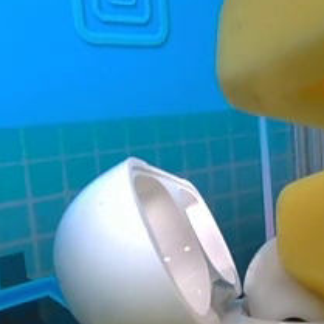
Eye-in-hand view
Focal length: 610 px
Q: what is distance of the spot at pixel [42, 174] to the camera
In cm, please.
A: Roughly 58.1 centimeters
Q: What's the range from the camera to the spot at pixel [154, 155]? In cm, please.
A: Roughly 66.0 centimeters
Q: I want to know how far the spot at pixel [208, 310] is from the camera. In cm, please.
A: Roughly 6.2 centimeters
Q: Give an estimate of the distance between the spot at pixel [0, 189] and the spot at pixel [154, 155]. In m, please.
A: Roughly 0.169 meters
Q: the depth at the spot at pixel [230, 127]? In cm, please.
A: Roughly 73.1 centimeters
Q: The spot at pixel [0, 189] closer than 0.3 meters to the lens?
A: No
